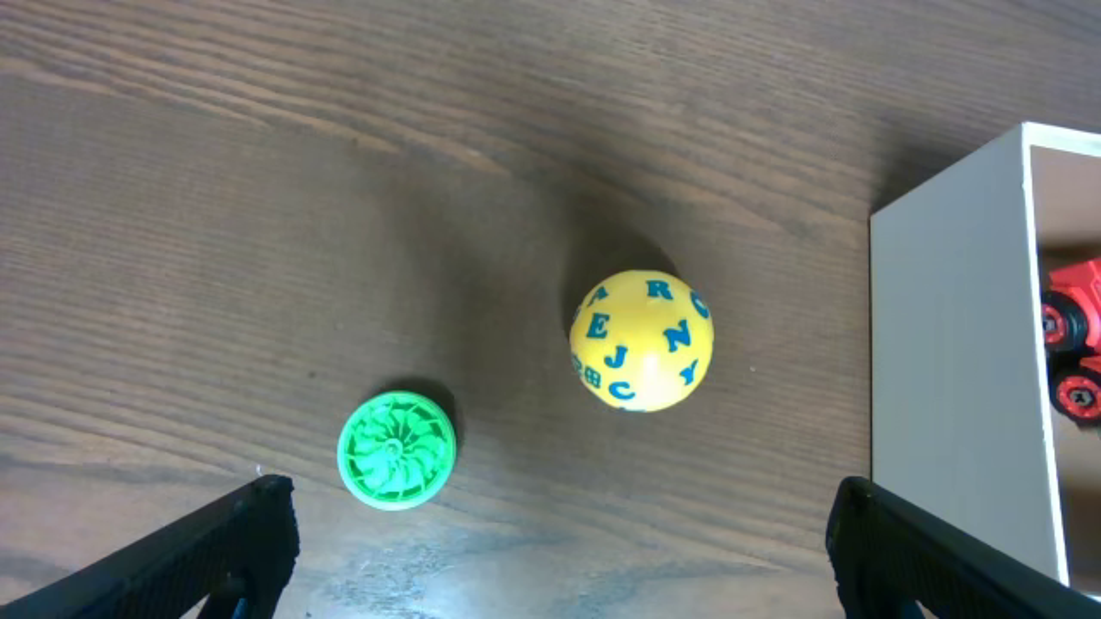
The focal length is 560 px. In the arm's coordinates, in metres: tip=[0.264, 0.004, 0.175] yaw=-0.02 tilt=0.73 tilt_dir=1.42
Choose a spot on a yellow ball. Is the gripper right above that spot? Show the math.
Yellow ball: pixel (640, 332)
Spot straight below the gripper: (506, 480)
Error right in the picture ≈ 0.051 m
Error up in the picture ≈ 0.061 m
Picture right, in the arm's axes = (cos(yaw), sin(yaw)) = (cos(-0.02), sin(-0.02)) = (1.000, -0.020)
Picture up, in the arm's axes = (-sin(yaw), cos(yaw)) = (0.020, 1.000)
Move = error right × picture right + error up × picture up = 0.051 × (1.000, -0.020) + 0.061 × (0.020, 1.000) = (0.052, 0.060) m
Target = tip + move = (0.264, 0.004) + (0.052, 0.060) = (0.316, 0.064) m
Distance to move = √(0.052² + 0.060²) = 0.079 m
Lined up (within 0.02 m)? 0.079 ≥ 0.02, so no
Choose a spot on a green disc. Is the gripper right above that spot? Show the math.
Green disc: pixel (396, 447)
Spot straight below the gripper: (506, 480)
Error right in the picture ≈ -0.050 m
Error up in the picture ≈ 0.014 m
Picture right, in the arm's axes = (cos(yaw), sin(yaw)) = (cos(-0.02), sin(-0.02)) = (1.000, -0.020)
Picture up, in the arm's axes = (-sin(yaw), cos(yaw)) = (0.020, 1.000)
Move = error right × picture right + error up × picture up = -0.050 × (1.000, -0.020) + 0.014 × (0.020, 1.000) = (-0.050, 0.015) m
Target = tip + move = (0.264, 0.004) + (-0.050, 0.015) = (0.214, 0.019) m
Distance to move = √((-0.050)² + 0.015²) = 0.052 m
Lined up (within 0.02 m)? 0.052 ≥ 0.02, so no
